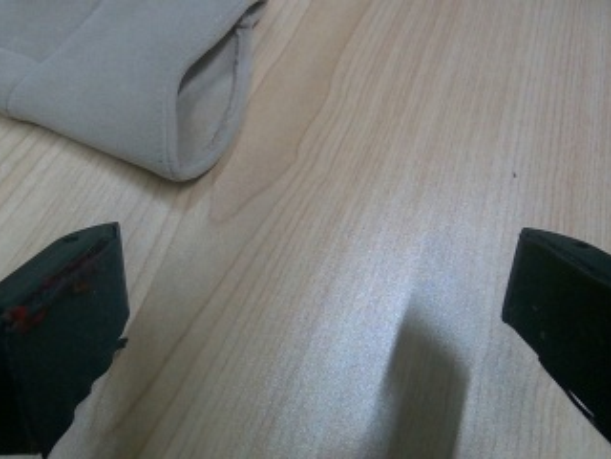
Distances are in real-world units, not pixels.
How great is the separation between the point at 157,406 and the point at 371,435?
0.05m

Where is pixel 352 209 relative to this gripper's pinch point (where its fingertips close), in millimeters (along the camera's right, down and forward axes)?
(12, -14, 13)

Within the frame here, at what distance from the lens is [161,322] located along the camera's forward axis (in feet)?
0.33

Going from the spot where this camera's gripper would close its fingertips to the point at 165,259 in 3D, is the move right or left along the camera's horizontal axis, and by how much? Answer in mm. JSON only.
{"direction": "left", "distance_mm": 39}

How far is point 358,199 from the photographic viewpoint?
5.05 inches

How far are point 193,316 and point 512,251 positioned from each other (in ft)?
0.31

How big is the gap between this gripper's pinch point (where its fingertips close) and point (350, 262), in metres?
0.01

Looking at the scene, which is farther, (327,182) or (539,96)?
(539,96)

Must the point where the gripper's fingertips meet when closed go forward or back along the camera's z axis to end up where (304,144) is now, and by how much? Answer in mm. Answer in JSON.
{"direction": "forward", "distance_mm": 20}

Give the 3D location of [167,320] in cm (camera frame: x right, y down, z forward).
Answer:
(-3.5, 2.3, 10.2)

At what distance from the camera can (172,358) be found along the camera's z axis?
9.8 cm

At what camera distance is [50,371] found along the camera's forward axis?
62 millimetres

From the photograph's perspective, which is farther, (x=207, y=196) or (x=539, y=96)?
(x=539, y=96)

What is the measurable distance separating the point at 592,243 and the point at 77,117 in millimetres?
164

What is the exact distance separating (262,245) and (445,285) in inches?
2.09

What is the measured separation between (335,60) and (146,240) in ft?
0.31

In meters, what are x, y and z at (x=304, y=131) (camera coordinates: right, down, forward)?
(-0.001, -0.032, 0.137)

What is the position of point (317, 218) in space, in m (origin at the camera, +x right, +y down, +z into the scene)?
(0.003, -0.003, 0.123)

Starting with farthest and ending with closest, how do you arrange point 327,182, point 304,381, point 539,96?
point 539,96, point 327,182, point 304,381

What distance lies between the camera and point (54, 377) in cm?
6.2

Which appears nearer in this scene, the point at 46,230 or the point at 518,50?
the point at 46,230

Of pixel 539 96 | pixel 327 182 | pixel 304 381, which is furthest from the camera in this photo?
pixel 539 96

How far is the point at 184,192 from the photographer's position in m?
0.12

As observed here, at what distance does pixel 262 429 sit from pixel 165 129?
0.08 meters

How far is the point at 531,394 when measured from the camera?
111mm

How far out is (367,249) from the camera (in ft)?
0.40

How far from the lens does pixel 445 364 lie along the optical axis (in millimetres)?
110
